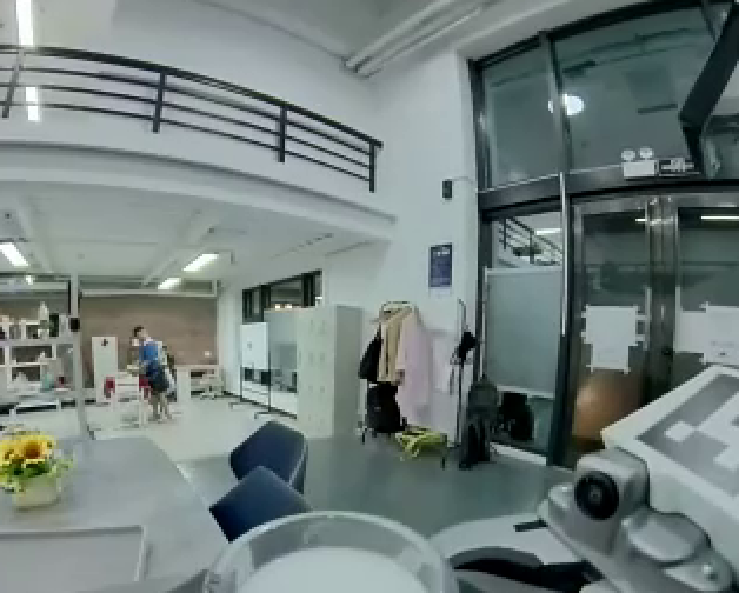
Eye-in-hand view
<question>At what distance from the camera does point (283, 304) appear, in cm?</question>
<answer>Around 614.0 cm.</answer>
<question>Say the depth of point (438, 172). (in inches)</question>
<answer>Around 161.1 in.</answer>
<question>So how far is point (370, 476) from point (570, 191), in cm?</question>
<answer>Around 321.0 cm.</answer>
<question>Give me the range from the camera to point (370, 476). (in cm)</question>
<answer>Around 273.2 cm.</answer>
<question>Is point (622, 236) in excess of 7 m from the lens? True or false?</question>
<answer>False.</answer>
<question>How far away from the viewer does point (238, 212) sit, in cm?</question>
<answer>Around 355.0 cm.</answer>
